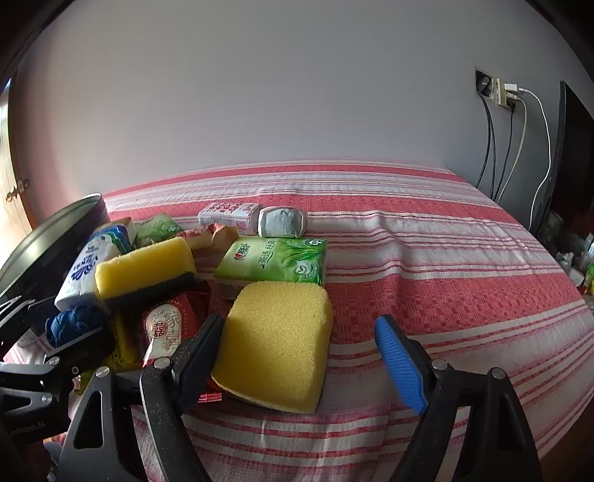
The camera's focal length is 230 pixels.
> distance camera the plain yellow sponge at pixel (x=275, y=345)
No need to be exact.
0.10 metres
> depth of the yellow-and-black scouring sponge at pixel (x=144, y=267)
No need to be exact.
0.10 metres
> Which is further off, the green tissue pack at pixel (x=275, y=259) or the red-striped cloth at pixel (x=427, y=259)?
the red-striped cloth
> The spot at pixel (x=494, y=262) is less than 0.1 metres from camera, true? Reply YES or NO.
NO
